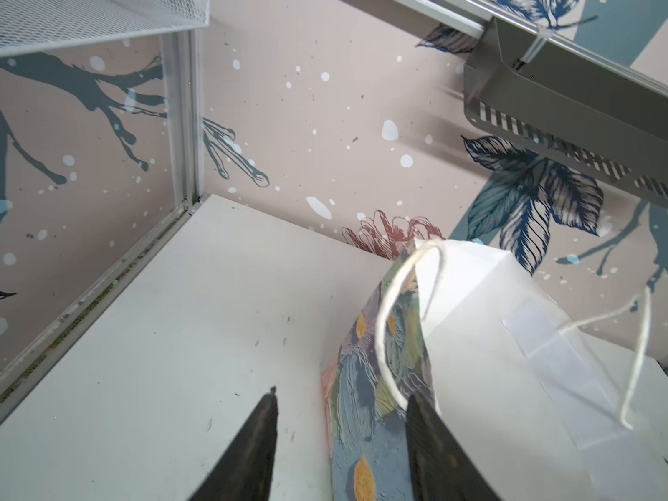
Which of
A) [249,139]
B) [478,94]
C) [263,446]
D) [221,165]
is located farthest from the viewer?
[221,165]

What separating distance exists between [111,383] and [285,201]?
392 millimetres

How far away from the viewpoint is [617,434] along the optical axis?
18.8 centimetres

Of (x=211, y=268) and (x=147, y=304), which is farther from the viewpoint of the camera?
(x=211, y=268)

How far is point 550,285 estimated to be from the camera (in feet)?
2.043

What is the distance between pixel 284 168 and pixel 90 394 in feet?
1.380

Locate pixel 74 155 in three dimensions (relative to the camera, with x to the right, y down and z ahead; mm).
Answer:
(-317, -109, 349)

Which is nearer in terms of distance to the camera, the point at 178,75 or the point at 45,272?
the point at 45,272

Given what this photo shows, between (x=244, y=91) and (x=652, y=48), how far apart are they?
0.594 m

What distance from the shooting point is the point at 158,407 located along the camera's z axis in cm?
33.3

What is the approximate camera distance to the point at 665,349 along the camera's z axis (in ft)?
2.193

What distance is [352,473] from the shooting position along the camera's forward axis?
26.5cm

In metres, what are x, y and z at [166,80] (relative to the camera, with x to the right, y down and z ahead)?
(-0.267, -0.254, 0.452)

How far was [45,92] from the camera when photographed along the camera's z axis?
296 mm

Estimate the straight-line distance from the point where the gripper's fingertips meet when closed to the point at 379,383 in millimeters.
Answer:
161

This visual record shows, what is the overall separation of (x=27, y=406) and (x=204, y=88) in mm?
463

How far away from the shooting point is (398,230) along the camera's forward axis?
60.2cm

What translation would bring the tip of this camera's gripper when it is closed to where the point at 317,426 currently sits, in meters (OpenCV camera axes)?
(-0.023, 0.164, 0.270)

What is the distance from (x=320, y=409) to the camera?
0.382 m

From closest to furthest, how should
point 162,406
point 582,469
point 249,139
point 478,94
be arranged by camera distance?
point 582,469 → point 478,94 → point 162,406 → point 249,139

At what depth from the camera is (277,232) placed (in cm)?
57.9

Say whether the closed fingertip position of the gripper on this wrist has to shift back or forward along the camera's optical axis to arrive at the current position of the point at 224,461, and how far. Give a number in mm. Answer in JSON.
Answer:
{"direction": "back", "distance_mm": 28}

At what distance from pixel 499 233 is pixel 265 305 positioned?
47.8 cm

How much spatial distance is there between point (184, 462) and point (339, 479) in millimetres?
166

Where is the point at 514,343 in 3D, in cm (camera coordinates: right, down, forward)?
(17.1, 8.2, 26.3)

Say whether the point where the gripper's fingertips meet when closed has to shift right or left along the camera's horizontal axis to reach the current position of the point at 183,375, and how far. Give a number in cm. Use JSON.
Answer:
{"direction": "left", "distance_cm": 19.1}
